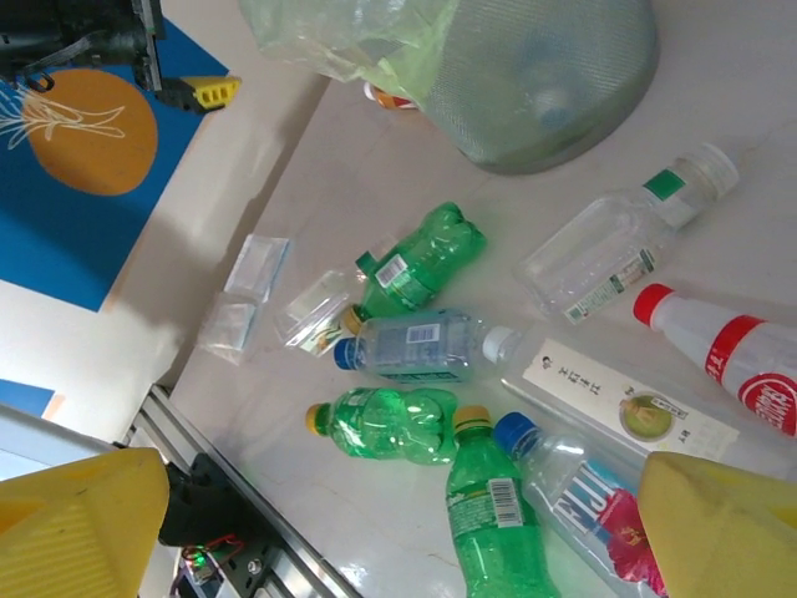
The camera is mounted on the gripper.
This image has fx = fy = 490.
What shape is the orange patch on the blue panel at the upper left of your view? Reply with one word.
Round
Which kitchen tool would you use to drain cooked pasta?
A colander
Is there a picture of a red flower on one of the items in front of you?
Yes, there is a red flower on one of the labels.
Tool tip moves 200 millimetres along its heading. Still short of the blue cap located at (345, 354) afterwards? Yes or no?
yes
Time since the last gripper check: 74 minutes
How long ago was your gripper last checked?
74 minutes ago
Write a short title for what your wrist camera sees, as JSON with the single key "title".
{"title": "Plastic Bottles Scattered on a Pale Surface"}
